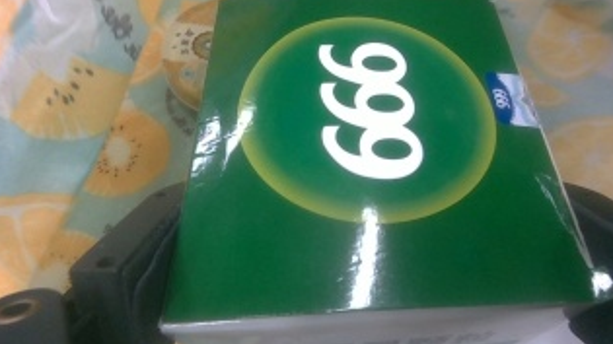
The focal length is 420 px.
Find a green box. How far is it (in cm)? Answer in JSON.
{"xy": [382, 257], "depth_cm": 6.4}
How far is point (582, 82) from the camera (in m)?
0.25
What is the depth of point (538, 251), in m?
0.07
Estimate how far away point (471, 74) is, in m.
0.08
